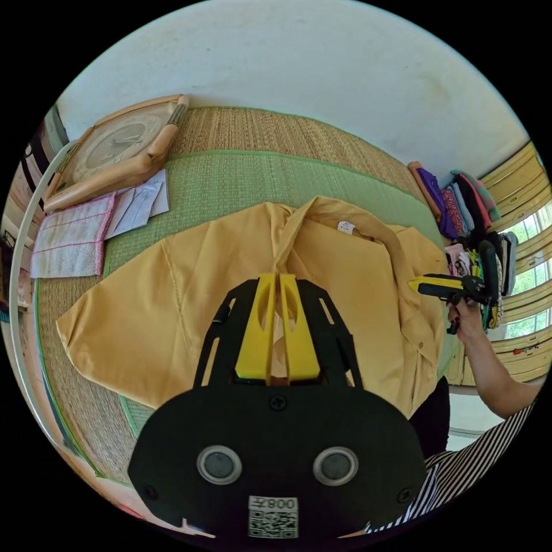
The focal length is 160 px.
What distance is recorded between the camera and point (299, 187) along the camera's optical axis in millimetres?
362

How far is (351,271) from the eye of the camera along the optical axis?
12.74 inches

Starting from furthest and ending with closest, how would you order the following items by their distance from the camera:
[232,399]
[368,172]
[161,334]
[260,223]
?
[368,172] > [260,223] > [161,334] > [232,399]

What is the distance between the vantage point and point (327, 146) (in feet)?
1.473

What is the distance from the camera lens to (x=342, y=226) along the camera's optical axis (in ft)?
1.090

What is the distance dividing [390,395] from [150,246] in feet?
2.127

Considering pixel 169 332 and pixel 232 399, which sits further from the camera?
pixel 169 332

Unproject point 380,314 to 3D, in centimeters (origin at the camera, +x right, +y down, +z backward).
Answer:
(24.0, 7.7, -33.1)

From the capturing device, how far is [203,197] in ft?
0.941

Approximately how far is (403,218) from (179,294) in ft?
2.468

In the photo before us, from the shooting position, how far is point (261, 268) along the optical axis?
0.272 metres

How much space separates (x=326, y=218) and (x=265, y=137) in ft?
1.100

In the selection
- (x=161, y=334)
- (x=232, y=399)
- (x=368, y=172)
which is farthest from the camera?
(x=368, y=172)

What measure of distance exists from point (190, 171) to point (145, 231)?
0.570 ft

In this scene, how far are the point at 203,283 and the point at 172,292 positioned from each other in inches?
2.19

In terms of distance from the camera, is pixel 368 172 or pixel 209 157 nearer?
pixel 209 157

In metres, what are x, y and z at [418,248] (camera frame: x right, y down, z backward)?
(0.535, -0.129, -0.473)

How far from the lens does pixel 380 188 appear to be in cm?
48.6

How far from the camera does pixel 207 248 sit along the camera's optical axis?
258 millimetres

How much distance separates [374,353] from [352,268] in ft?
0.666

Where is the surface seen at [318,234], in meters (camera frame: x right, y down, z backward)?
(0.083, -0.096, -0.319)

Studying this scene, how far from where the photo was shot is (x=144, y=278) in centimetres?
21.6

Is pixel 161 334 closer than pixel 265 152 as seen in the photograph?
Yes
